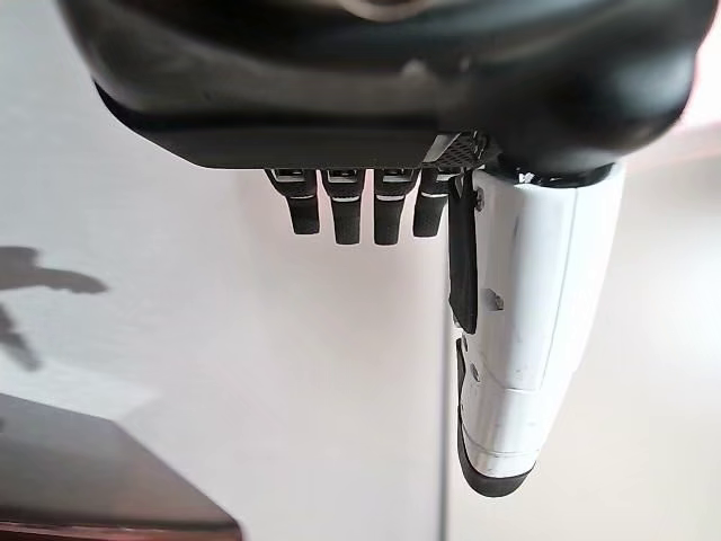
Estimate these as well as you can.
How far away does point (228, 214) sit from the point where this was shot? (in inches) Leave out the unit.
20.6
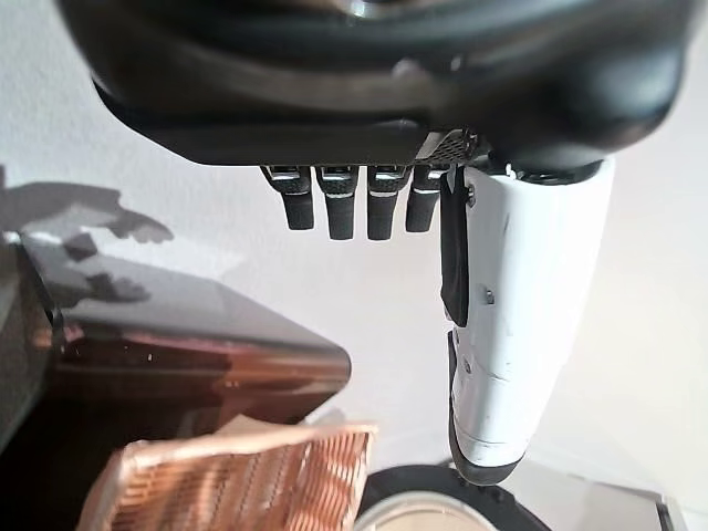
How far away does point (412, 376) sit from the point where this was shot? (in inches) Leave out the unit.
28.1
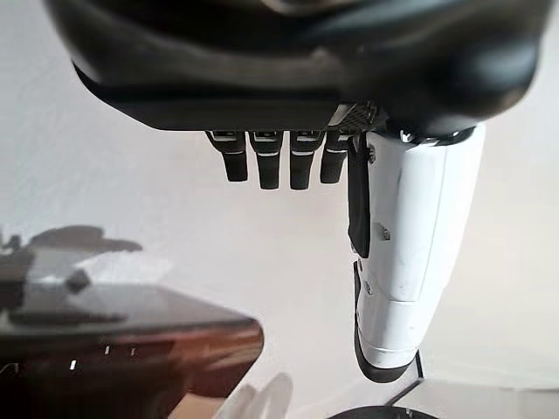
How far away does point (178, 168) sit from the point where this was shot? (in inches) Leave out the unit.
18.3
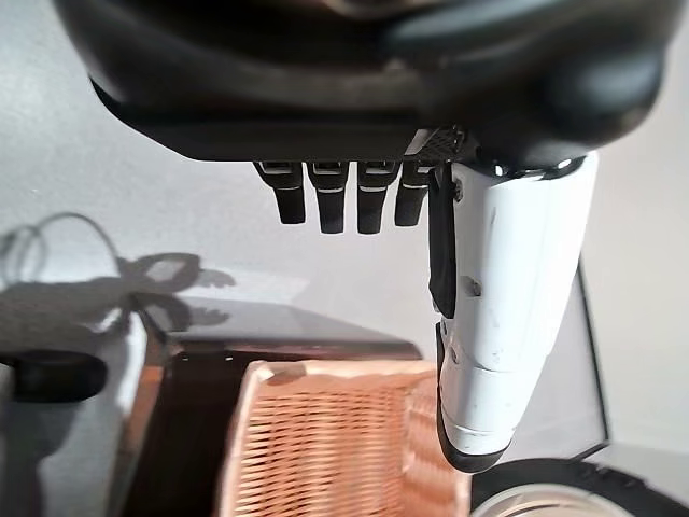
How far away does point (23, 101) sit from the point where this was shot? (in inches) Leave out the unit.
12.8
